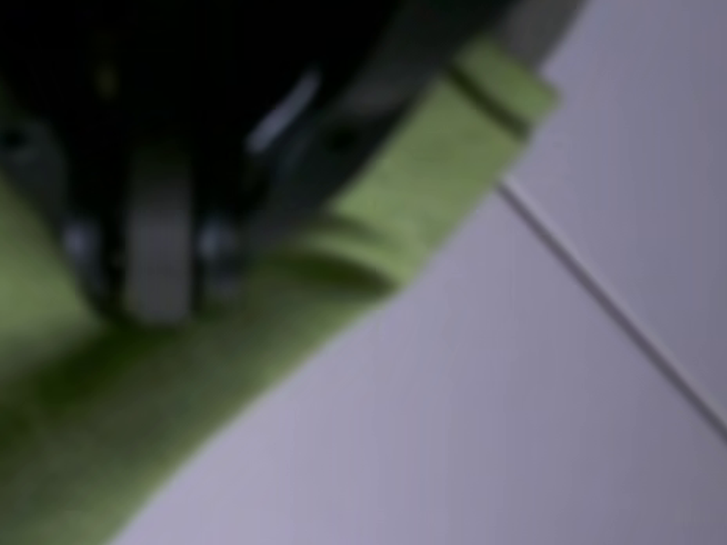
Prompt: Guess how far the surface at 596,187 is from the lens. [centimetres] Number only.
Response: 12.8

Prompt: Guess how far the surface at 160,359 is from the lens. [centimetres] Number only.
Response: 11.7

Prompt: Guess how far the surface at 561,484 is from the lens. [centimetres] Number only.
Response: 13.6

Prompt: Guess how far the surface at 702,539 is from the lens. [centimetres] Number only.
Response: 14.2

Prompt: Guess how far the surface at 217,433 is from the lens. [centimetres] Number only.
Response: 12.1

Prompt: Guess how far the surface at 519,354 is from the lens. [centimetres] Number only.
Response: 13.1

